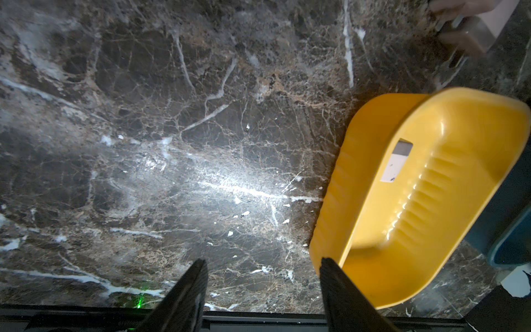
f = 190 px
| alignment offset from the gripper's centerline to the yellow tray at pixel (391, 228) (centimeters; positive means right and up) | [19, -12] |
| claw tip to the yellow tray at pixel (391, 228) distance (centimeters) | 27 |
